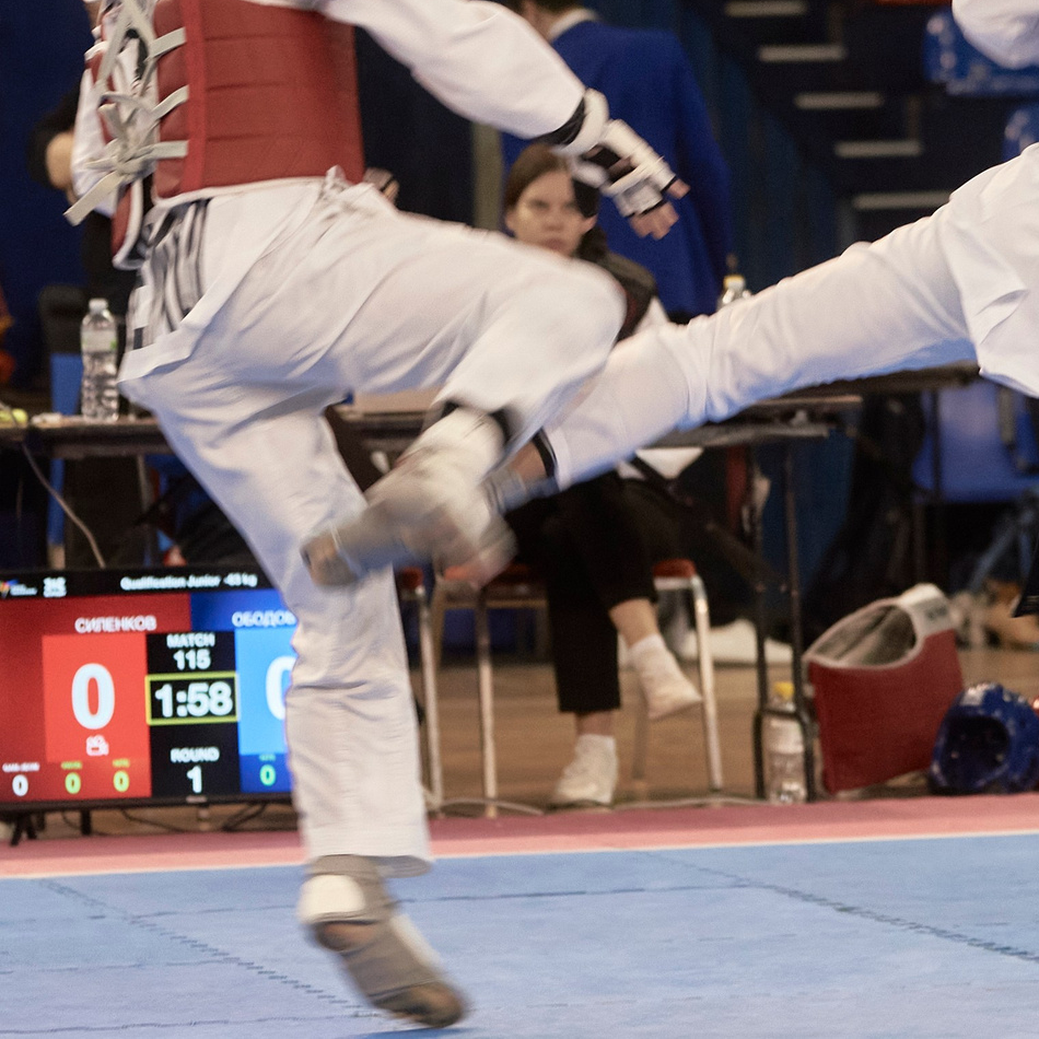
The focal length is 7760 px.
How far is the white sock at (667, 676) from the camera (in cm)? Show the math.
Edge pixels: (644, 636), (680, 713)
True size: about 15.8 cm
Apparent size = sqrt((680 - 644)^2 + (713 - 636)^2) = 85 px
Distance from the camera = focal length * true size / apparent size = 7760 * 15.8 / 85 = 1442.4 cm
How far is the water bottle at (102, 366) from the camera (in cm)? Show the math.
Edge pixels: (101, 297), (99, 419)
True size: about 22.6 cm
Apparent size = sqrt((101 - 99)^2 + (419 - 297)^2) = 122 px
Distance from the camera = focal length * true size / apparent size = 7760 * 22.6 / 122 = 1437.5 cm
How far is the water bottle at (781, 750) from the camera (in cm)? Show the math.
Edge pixels: (780, 697), (786, 802)
True size: about 19.5 cm
Apparent size = sqrt((786 - 780)^2 + (802 - 697)^2) = 105 px
Distance from the camera = focal length * true size / apparent size = 7760 * 19.5 / 105 = 1441.1 cm
